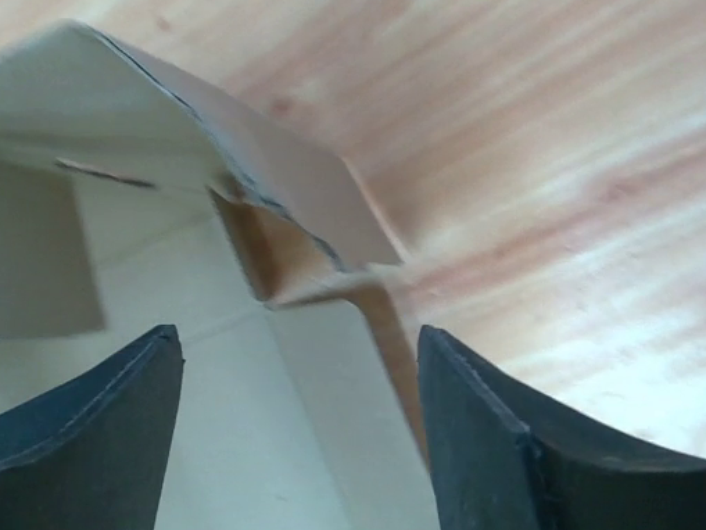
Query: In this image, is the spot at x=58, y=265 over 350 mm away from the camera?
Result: no
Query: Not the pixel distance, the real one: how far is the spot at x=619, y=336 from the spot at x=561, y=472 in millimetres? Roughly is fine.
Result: 219
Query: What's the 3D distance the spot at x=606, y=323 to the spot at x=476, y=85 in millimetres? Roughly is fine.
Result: 120
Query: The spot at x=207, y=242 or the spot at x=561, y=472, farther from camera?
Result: spot at x=207, y=242
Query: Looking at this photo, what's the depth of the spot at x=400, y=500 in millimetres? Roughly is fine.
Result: 296
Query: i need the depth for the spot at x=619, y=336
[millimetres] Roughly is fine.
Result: 266
